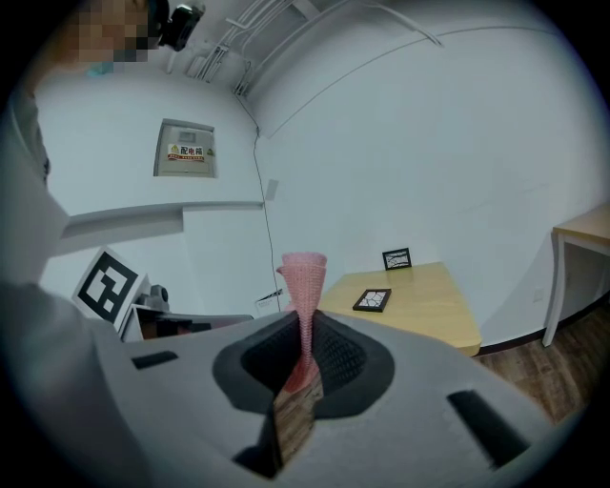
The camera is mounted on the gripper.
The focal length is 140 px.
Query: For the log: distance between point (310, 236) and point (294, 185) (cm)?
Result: 44.8
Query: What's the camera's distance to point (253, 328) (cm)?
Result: 7.0
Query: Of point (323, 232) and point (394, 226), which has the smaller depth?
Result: point (394, 226)
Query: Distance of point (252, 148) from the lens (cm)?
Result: 124.9
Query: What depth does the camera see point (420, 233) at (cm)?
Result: 63.5
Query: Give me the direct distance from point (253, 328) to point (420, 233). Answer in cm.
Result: 85.6
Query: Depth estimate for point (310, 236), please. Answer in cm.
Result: 111.3
